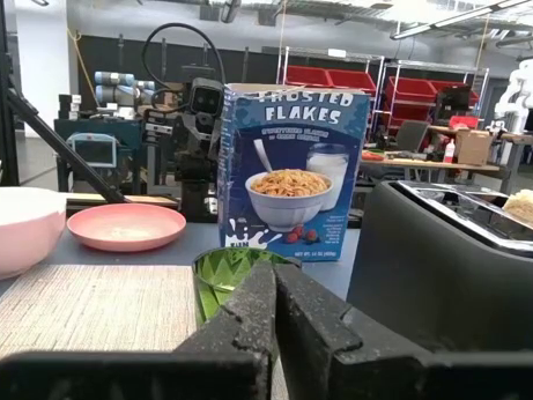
Would a move to the left bring the gripper in line with the bread @ column 531, row 207? True or false?
=> False
How much more must the gripper move forward for its fingers to be level with the small green cup @ column 223, row 265? Tell me briefly.
=> Something like 22 cm.
How far does the arm still need to advance before the fingertips are even with the bread @ column 531, row 207? Tell me briefly.
=> Approx. 15 cm.
Identify whether the small green cup @ column 223, row 265 is left or right of the gripper in the image. Tell me briefly.
=> Going by the photo, left.
